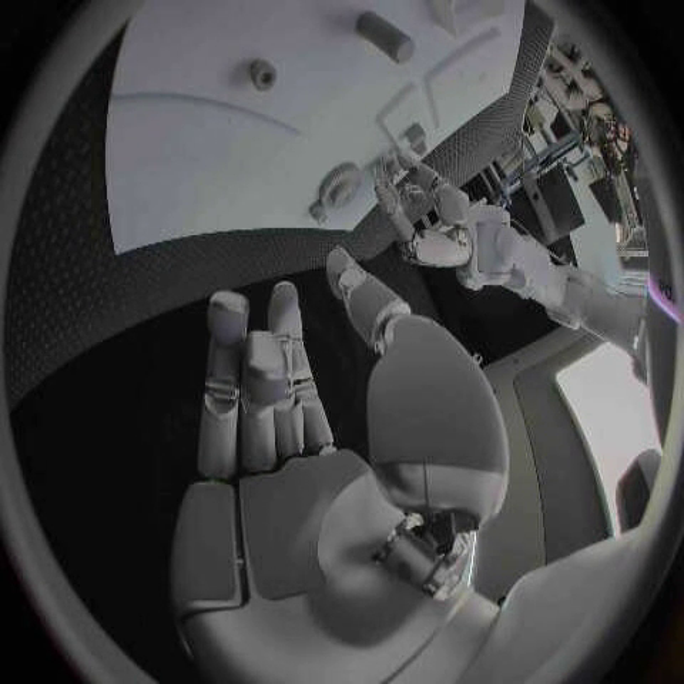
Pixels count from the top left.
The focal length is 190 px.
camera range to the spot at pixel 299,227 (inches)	10.3
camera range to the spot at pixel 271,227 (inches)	8.8
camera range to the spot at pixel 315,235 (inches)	12.4
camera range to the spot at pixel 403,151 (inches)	8.7
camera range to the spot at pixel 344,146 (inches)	6.6
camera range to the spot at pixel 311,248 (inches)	13.8
